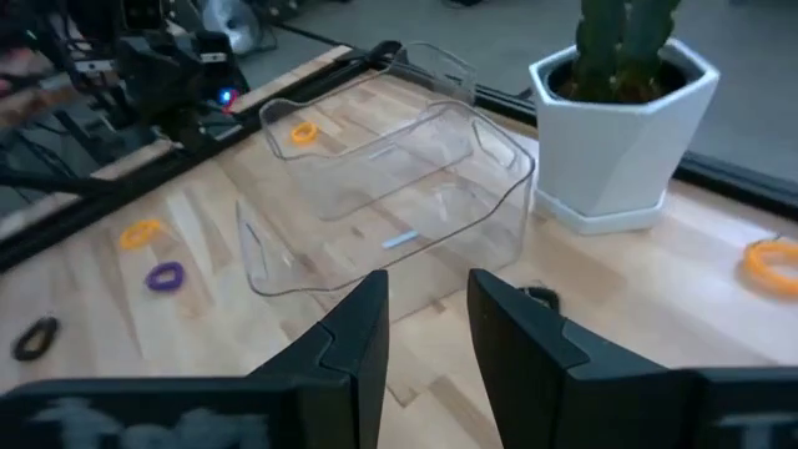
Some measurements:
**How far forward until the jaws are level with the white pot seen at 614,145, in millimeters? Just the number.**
223

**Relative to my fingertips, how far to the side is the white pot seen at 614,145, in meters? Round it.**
right by 0.16

